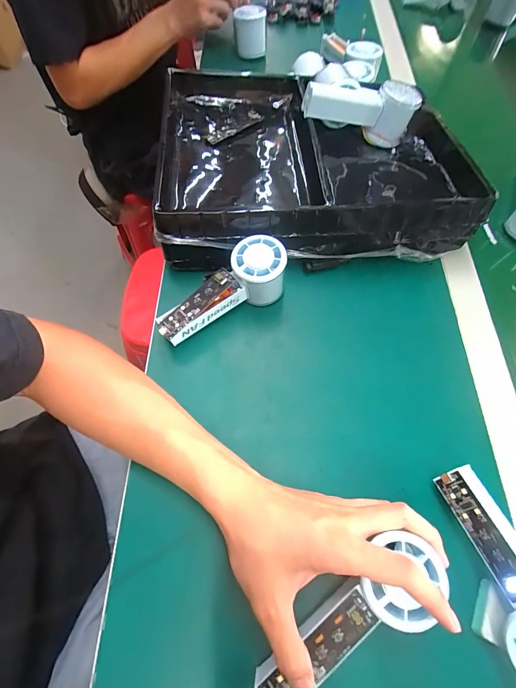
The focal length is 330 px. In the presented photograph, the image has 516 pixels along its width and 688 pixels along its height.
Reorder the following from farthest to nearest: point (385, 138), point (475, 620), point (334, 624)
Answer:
point (385, 138) → point (475, 620) → point (334, 624)

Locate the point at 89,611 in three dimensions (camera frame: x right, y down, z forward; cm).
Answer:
(-19.6, 31.2, 38.6)

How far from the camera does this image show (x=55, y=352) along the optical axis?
288 millimetres

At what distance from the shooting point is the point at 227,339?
1.211ft

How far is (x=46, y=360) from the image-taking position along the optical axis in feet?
0.924

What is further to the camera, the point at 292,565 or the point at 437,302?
the point at 437,302

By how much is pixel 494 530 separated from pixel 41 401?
1.288 ft

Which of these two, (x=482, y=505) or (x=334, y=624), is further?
(x=482, y=505)

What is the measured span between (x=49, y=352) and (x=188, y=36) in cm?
66.8

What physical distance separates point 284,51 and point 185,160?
20.14 inches

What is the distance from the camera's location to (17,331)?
27.6 cm

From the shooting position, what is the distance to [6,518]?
320 millimetres

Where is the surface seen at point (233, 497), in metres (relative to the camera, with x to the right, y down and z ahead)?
(-0.018, 0.114, 0.246)

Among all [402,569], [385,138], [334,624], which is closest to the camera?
[402,569]

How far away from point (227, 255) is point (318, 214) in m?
0.109

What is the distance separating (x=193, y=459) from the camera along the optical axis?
0.848ft

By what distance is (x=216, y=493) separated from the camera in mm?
248

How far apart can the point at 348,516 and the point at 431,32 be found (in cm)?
120.8

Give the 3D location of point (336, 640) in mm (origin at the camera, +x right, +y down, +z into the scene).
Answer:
(54, 204, 227)

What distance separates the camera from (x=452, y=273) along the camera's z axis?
41.6 centimetres

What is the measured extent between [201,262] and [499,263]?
44.4 cm

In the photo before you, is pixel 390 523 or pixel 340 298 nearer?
pixel 390 523

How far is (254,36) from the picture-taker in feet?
1.955
